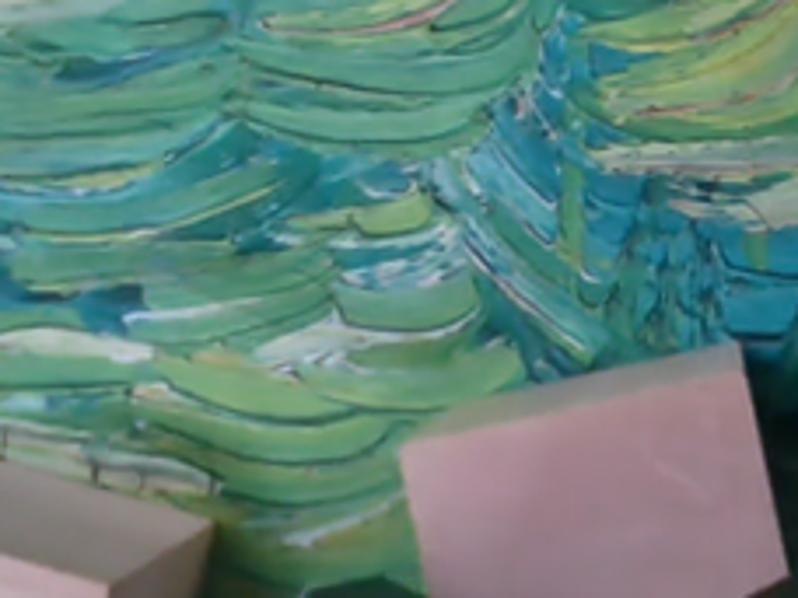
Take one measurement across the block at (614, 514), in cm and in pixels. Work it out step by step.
Real size ≈ 5.8 cm
Edges: (420, 556), (769, 482)
Size in pixels = √((769 − 420)² + (556 − 482)²) = 357 px
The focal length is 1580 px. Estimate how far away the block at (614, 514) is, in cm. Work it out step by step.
Distance = focal length × real size / size in pixels = 1580 × 5.8 / 357 = 25.7 cm
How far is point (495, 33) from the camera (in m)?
0.319
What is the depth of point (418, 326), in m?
0.316
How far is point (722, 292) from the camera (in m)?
0.314
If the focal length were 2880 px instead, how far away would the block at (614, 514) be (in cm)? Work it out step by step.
Distance = focal length × real size / size in pixels = 2880 × 5.8 / 357 = 46.8 cm
